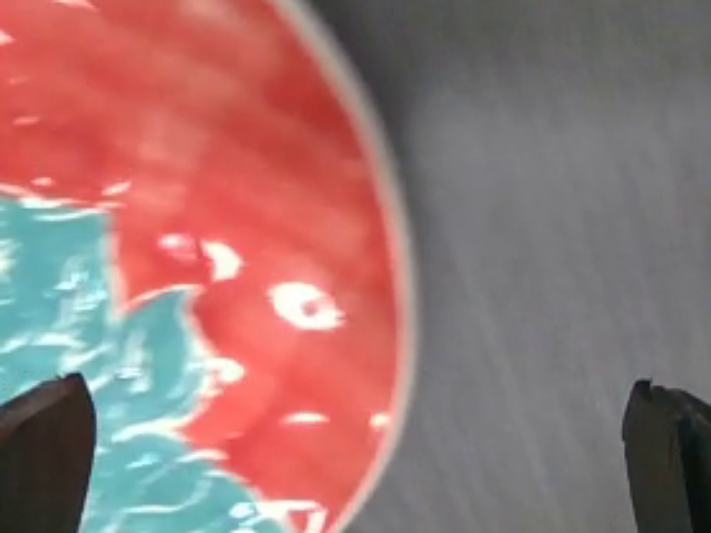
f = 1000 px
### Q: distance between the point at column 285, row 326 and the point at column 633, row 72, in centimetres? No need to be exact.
9 centimetres

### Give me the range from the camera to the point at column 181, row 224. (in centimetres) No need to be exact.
21 centimetres

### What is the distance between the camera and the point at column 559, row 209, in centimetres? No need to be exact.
22 centimetres

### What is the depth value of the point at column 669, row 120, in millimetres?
210 millimetres

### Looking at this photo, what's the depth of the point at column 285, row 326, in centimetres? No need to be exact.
21 centimetres

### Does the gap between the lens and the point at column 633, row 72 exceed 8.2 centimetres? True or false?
True

